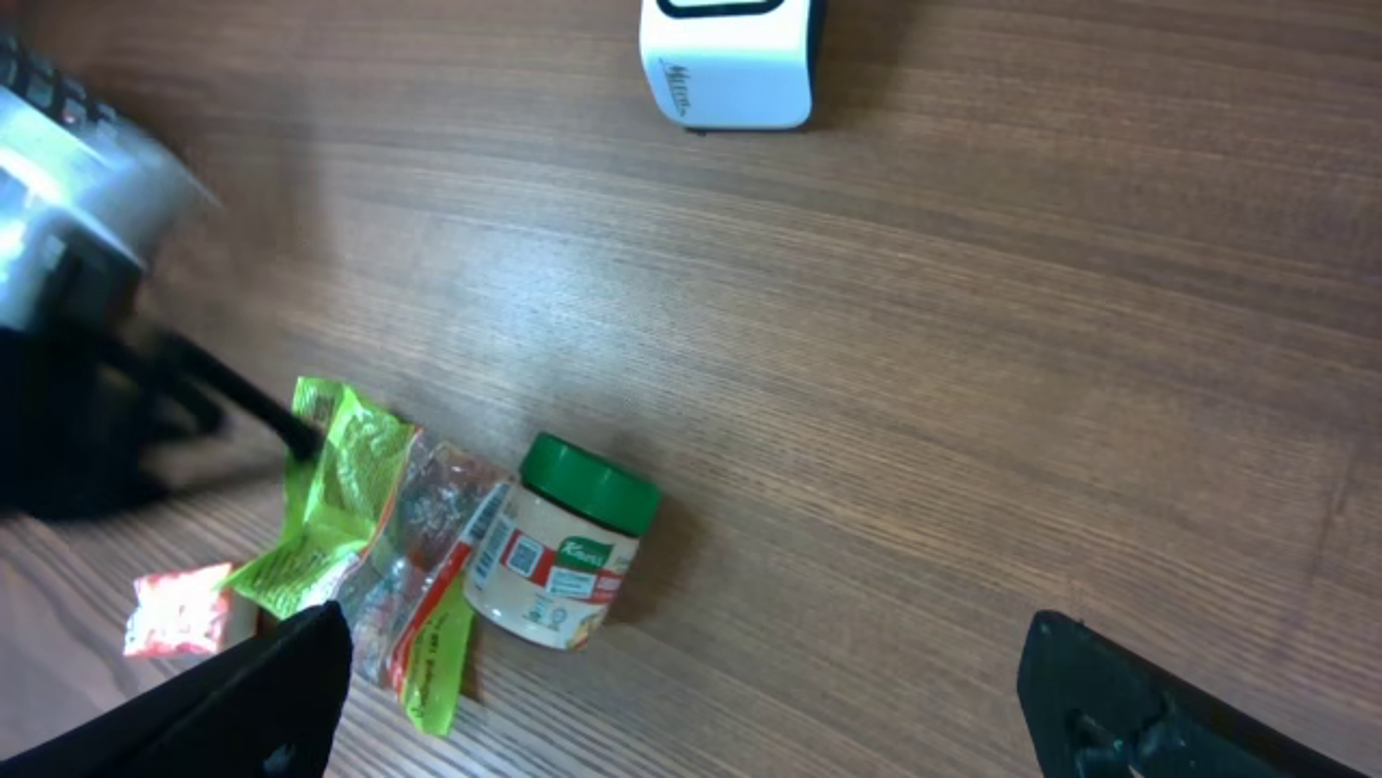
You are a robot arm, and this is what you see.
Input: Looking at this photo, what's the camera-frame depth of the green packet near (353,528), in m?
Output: Depth: 0.39 meters.
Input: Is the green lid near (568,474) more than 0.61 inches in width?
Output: yes
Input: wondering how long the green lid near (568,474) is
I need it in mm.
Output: 62 millimeters or so.
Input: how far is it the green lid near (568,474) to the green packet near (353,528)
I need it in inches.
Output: ~6 inches
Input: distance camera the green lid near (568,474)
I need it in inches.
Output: That's 12 inches.
